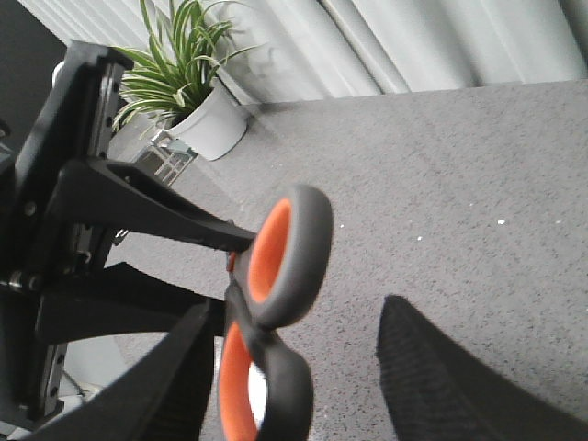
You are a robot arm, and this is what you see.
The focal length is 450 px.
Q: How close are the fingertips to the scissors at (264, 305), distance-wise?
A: 1.2 cm
